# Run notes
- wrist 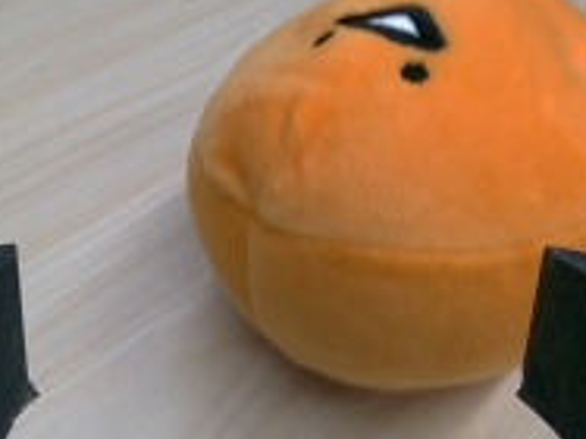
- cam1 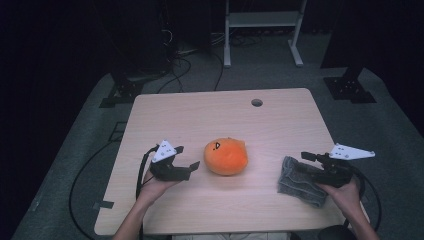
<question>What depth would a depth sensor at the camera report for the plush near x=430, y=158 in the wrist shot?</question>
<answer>It's 15.7 cm away.</answer>
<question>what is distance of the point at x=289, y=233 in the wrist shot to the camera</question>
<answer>The point at x=289, y=233 in the wrist shot sits about 15.9 cm away.</answer>
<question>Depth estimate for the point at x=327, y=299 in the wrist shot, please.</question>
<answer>Close to 16.4 cm.</answer>
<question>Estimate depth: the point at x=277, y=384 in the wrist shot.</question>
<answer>It's 21.1 cm away.</answer>
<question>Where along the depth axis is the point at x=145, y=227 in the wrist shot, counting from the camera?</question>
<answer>Estimated at 25.4 cm.</answer>
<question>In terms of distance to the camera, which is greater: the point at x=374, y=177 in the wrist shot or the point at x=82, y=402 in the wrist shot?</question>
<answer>The farther one is the point at x=82, y=402 in the wrist shot.</answer>
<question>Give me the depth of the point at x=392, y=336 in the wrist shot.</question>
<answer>About 16.6 cm from the camera.</answer>
